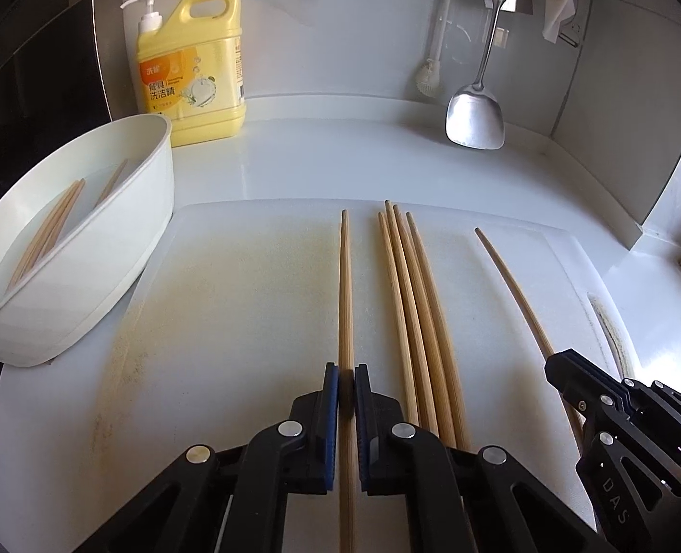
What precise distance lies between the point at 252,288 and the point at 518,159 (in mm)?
440

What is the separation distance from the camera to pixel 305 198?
24.8 centimetres

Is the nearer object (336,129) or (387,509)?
(387,509)

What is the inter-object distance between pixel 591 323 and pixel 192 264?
30.3 centimetres

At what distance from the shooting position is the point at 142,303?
160mm

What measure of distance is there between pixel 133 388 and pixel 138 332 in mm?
37

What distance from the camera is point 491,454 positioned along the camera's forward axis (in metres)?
0.059

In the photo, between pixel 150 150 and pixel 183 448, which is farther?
pixel 150 150

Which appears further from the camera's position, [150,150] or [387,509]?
[150,150]

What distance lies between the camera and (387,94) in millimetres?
391

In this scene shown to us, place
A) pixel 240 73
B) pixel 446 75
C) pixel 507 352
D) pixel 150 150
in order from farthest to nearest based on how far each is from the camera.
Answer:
pixel 446 75, pixel 240 73, pixel 150 150, pixel 507 352

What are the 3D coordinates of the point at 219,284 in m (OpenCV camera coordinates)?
(-0.075, 0.004, 0.172)

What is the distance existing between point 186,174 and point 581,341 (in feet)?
1.313

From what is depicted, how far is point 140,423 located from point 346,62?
18.49 inches

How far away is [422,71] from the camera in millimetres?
352

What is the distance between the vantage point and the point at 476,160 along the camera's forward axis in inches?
13.58

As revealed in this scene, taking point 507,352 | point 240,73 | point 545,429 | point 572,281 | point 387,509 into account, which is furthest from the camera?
point 240,73

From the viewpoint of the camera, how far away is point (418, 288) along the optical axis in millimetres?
170

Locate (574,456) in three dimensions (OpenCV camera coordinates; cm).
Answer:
(13.4, 10.0, 10.4)

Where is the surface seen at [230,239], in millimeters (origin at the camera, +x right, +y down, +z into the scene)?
(-78, -27, 200)

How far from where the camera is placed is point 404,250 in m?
0.193

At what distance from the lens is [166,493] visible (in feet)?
0.149

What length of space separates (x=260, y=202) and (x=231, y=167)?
96 millimetres
